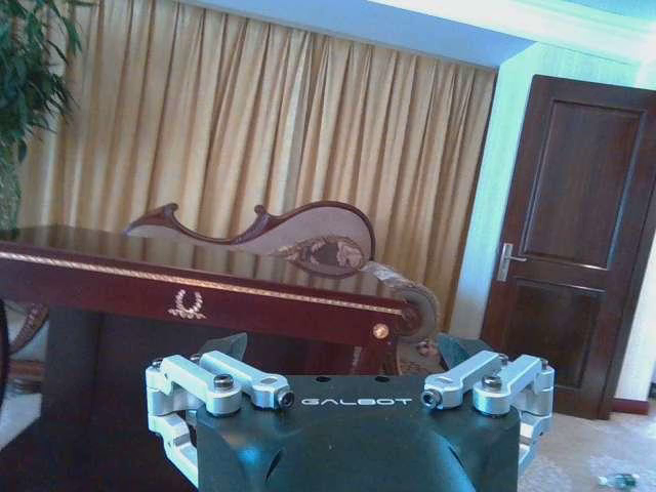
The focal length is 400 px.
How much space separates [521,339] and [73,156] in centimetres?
338.7

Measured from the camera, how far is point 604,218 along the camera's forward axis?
7.862ft

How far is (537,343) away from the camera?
249.0 centimetres

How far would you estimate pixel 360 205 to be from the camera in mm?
3304

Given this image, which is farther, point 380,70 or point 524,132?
point 380,70

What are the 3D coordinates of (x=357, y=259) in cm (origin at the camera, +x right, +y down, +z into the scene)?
(20.7, 7.4, 248.1)

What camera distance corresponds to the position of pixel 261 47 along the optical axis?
306.4 cm

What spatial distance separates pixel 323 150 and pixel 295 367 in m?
2.05

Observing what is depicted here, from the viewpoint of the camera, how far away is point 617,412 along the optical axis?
2655mm

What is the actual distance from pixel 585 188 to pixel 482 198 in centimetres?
63.7

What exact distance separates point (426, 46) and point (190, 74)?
1.77 meters

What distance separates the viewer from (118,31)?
2.92m

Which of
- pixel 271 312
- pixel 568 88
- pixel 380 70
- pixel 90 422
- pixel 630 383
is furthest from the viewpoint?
pixel 380 70

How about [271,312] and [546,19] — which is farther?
[546,19]

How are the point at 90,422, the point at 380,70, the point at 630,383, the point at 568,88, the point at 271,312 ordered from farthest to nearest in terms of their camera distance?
the point at 380,70 > the point at 630,383 > the point at 568,88 > the point at 90,422 > the point at 271,312

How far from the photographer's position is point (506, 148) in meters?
2.61

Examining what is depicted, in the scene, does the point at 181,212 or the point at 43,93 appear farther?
the point at 181,212

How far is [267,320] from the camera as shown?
1.11 metres

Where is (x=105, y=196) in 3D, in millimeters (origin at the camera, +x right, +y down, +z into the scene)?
(-1669, -394, 3044)

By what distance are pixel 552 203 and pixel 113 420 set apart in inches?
100.14

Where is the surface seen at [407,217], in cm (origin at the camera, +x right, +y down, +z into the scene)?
(70.3, -25.3, 337.5)

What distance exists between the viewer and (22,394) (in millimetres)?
1779

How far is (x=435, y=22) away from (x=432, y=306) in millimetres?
1768
